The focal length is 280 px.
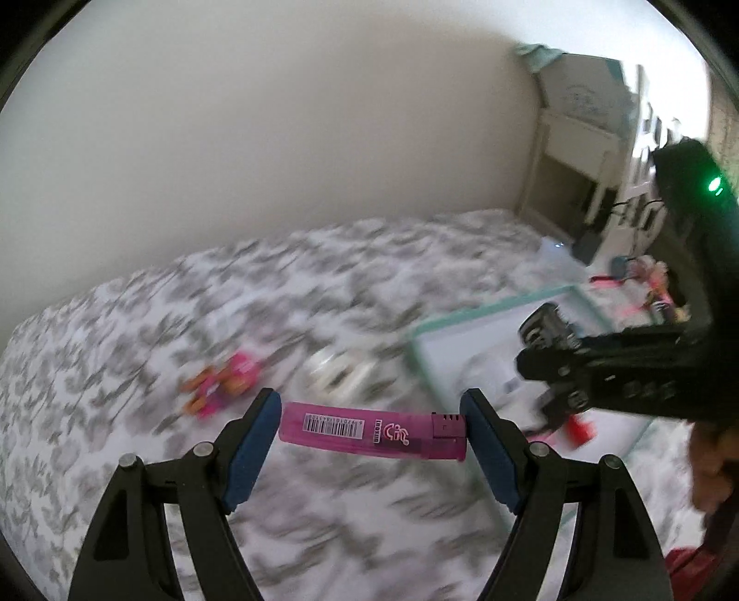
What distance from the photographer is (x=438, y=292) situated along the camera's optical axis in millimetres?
357

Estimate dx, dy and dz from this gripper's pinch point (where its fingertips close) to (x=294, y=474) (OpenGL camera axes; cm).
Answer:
(-5.9, -9.1, -6.8)

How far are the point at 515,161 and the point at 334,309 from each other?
0.584m

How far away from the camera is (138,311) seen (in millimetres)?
311

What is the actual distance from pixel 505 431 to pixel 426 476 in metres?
0.153

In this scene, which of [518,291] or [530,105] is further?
[530,105]

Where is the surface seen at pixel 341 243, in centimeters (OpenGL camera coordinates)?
(-4.2, 11.5, -42.8)

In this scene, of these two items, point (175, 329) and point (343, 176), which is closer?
point (175, 329)

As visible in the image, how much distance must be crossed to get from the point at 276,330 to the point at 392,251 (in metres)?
0.214

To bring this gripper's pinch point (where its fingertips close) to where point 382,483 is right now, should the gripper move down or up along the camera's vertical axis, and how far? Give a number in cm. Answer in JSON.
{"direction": "down", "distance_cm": 9.6}

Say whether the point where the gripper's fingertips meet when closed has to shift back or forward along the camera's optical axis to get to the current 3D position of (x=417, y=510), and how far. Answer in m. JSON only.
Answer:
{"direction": "forward", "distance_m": 0.051}

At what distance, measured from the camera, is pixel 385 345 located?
0.296 m

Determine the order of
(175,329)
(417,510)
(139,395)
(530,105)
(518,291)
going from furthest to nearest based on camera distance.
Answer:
1. (530,105)
2. (518,291)
3. (175,329)
4. (139,395)
5. (417,510)

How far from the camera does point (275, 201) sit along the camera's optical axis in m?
0.445

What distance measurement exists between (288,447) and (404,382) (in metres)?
0.123

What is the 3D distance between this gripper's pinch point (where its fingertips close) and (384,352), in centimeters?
16.0

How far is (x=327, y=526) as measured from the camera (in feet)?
0.558

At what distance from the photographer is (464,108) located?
16.69 inches

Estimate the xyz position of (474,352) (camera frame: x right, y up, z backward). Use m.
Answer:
(0.114, -0.038, -0.290)

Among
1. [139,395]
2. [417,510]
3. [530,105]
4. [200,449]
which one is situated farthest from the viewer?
[530,105]

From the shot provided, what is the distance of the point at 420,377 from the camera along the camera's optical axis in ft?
0.886

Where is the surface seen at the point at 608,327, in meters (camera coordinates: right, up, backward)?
(0.342, -0.013, -0.298)

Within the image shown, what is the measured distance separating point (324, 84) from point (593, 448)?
604mm

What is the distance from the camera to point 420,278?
1.214 ft

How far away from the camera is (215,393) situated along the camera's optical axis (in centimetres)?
21.9

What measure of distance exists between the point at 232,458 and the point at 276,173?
0.461 m

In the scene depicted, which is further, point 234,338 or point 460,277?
point 460,277
